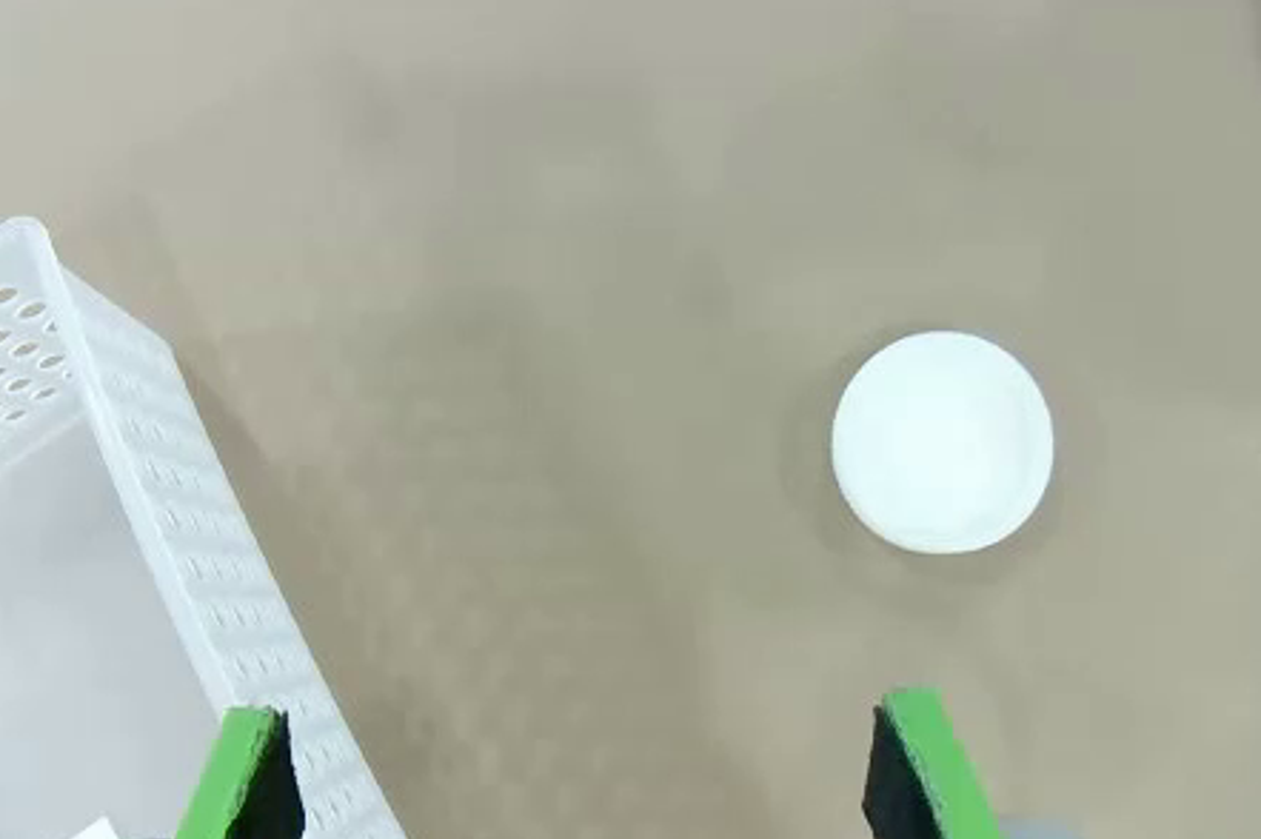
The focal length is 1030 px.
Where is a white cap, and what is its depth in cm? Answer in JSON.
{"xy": [940, 440], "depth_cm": 23.7}
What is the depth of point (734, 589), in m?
0.247
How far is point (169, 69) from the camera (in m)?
0.282
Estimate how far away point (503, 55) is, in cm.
27.1
